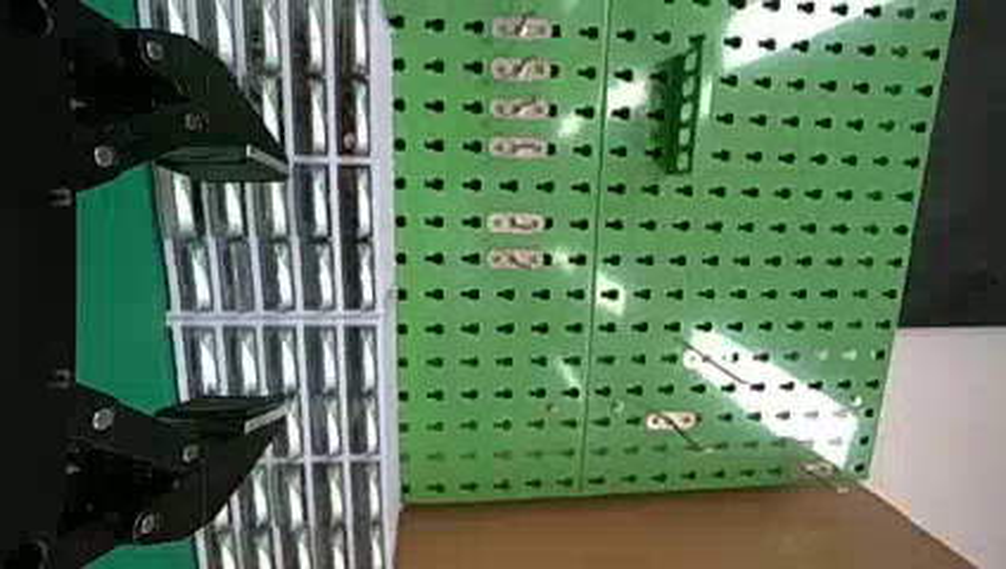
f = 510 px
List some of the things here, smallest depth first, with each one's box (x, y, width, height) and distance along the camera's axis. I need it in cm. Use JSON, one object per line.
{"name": "green pegboard", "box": [389, 0, 565, 500], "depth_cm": 80.3}
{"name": "metal pegboard hook", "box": [795, 460, 54, 33], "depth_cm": 92.7}

